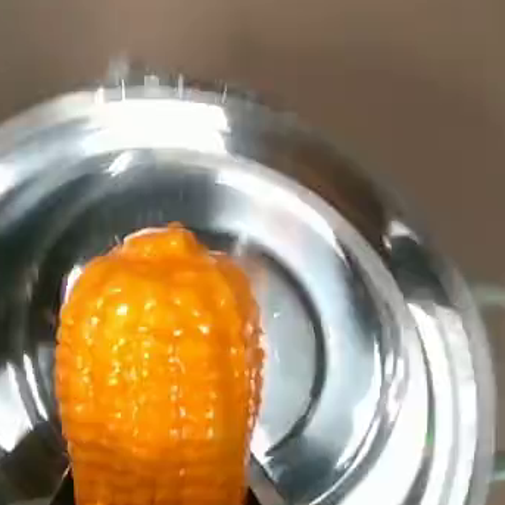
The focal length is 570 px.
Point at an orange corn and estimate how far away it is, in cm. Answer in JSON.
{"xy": [161, 417], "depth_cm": 11.1}
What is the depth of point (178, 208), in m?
0.197
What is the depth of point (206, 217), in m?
0.199
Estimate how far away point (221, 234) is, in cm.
20.0
